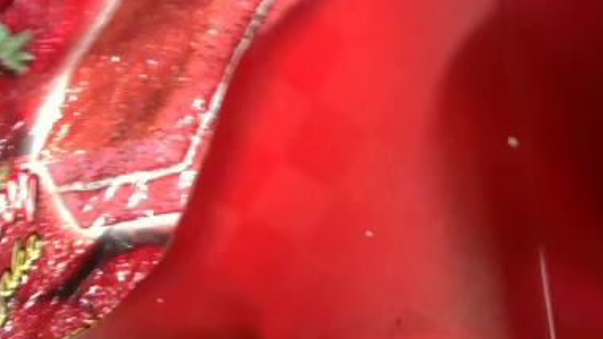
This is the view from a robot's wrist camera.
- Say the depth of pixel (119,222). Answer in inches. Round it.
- Depth: 3 in.
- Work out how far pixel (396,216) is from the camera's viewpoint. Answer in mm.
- Estimated at 97 mm.
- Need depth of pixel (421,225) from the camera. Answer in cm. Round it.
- About 10 cm from the camera.
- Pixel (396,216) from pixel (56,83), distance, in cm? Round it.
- Close to 6 cm.
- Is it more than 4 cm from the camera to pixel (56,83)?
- yes
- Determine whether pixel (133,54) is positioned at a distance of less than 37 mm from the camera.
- no
